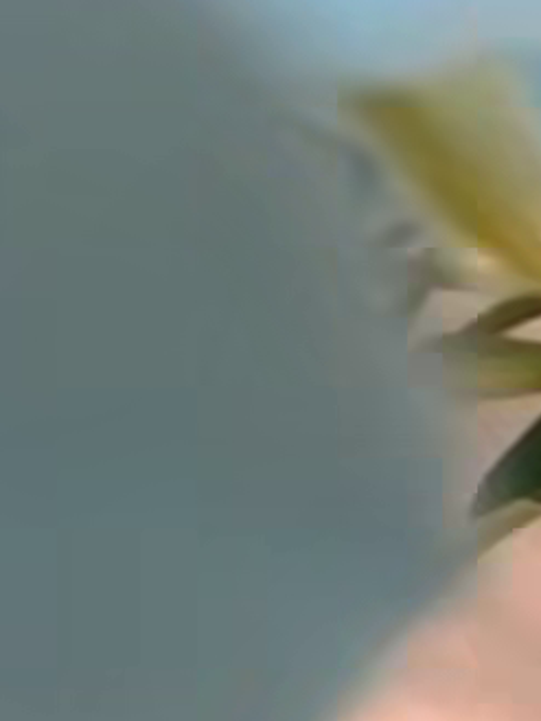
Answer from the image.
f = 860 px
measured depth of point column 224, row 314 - 0.071 m
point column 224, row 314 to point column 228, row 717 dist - 0.035 m
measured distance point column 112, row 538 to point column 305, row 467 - 0.017 m
